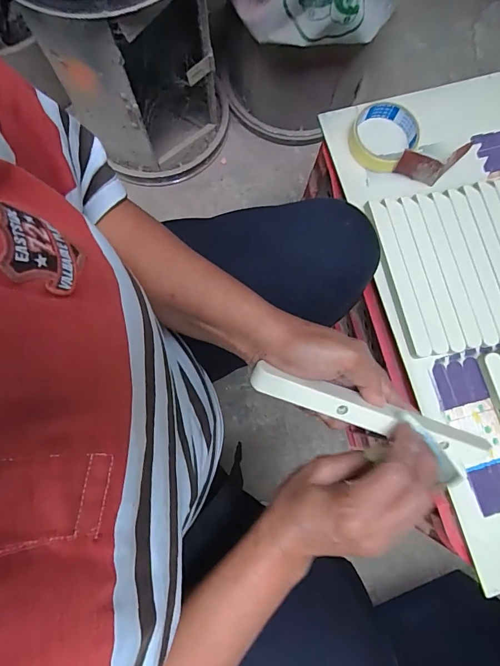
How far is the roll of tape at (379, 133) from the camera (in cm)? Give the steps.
Endpoints: (348, 138), (419, 138)
Physical size ≈ 9.1 cm
Size in the image = 419 - 348 = 71 px
Focal length ≈ 390 px
Depth = focal length × physical size / size in the image = 390 × 9.1 / 71 = 50.0 cm
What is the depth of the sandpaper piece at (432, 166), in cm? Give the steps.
Endpoints: (392, 172), (472, 143)
Physical size ≈ 10.3 cm
Size in the image = √((472 - 392)² + (172 - 143)²) = 85 px
Depth = focal length × physical size / size in the image = 390 × 10.3 / 85 = 47.3 cm
